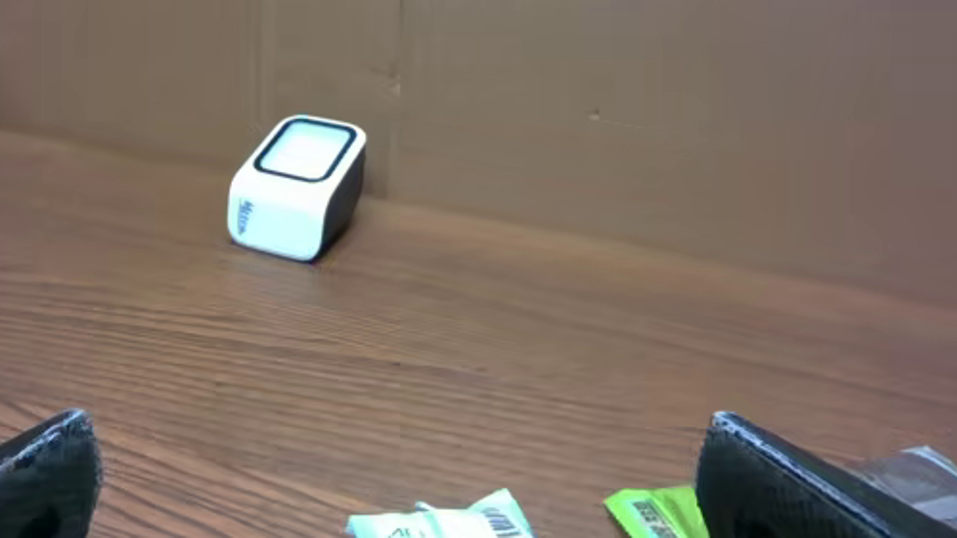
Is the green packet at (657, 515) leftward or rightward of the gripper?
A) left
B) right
B
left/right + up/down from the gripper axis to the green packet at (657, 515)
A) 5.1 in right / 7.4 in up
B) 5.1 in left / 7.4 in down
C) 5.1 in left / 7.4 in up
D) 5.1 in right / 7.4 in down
D
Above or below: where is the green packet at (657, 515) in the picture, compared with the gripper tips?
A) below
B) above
A
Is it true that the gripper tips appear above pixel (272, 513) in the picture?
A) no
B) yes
B
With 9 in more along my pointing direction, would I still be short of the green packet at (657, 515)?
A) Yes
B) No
B
